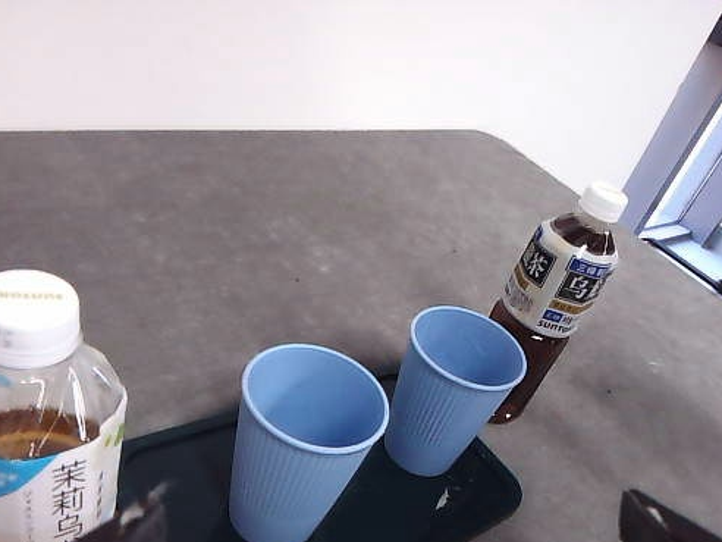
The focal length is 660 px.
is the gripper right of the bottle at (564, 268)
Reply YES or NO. NO
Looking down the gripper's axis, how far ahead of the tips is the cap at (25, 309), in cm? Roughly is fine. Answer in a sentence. Along the tool axis, the cap at (25, 309) sits beyond the tool tip by 9 centimeters.
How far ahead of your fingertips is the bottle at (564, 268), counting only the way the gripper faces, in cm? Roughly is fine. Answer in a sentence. The approach depth from the fingertips to the bottle at (564, 268) is about 36 centimeters.
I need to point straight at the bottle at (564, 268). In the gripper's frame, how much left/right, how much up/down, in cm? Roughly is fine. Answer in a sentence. To center the bottle at (564, 268) on the tool axis, the gripper moves 12 centimeters right and 4 centimeters down.
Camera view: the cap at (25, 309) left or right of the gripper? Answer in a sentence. Relative to the end effector, the cap at (25, 309) falls on the left.
